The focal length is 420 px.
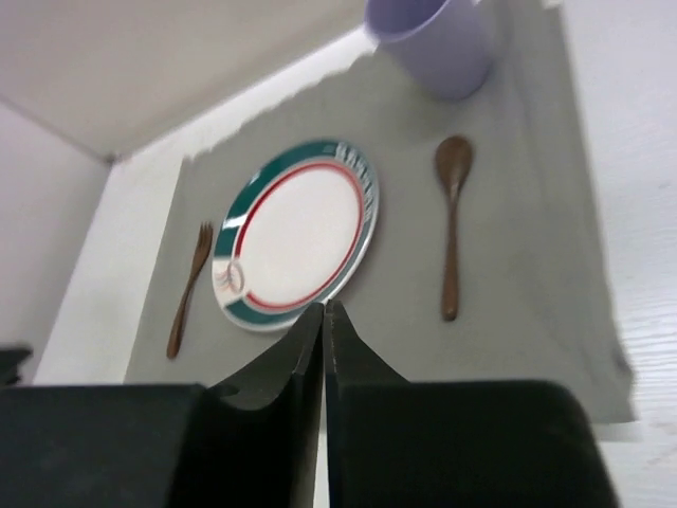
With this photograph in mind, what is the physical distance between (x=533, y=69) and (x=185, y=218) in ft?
1.438

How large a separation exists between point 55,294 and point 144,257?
0.287 meters

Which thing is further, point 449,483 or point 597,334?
point 597,334

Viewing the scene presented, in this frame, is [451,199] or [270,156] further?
[270,156]

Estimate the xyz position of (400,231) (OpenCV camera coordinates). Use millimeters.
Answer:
(50, -22, 351)

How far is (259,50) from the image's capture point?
0.589 m

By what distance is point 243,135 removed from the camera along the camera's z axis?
0.558 metres

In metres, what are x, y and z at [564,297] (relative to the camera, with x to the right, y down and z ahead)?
(0.140, 0.026, 0.260)

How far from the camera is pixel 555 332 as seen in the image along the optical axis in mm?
255

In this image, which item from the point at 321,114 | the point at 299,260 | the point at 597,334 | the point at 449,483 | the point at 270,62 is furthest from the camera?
the point at 270,62

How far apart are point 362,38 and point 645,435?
482 millimetres

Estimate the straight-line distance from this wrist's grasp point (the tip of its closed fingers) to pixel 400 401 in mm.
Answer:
117

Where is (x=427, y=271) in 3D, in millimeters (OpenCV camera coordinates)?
(67, 11, 322)

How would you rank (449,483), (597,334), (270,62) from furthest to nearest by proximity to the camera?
(270,62) > (597,334) > (449,483)

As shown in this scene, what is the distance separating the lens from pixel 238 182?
519 millimetres

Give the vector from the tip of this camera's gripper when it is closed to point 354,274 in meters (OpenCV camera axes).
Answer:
(0.017, -0.004, 0.211)

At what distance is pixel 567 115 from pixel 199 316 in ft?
1.304

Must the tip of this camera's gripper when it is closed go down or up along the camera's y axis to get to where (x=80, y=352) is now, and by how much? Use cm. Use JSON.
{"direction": "down", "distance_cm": 11.7}

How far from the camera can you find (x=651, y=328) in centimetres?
23.0

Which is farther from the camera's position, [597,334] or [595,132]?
[595,132]

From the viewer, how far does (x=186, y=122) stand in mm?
703

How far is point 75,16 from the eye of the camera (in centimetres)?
55.7

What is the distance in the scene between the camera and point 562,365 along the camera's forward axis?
0.246m

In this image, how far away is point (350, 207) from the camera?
0.386 meters

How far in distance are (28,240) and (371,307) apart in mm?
706

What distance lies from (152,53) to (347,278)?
499mm

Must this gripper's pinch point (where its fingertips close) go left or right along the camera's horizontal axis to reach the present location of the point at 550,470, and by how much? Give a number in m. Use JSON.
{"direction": "right", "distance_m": 0.020}
